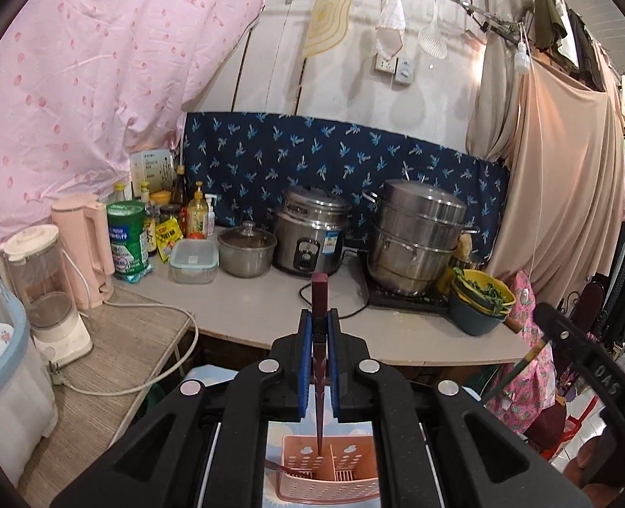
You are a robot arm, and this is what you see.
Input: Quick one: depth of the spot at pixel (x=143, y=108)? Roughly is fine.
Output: approximately 61 centimetres
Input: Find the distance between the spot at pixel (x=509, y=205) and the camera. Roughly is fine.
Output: approximately 83 centimetres
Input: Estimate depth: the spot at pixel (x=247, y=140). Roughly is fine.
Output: approximately 93 centimetres
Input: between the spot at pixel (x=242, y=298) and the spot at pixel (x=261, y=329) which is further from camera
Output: the spot at pixel (x=242, y=298)
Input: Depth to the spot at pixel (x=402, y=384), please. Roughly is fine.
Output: approximately 7 centimetres
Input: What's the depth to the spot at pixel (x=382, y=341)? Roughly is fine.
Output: approximately 60 centimetres
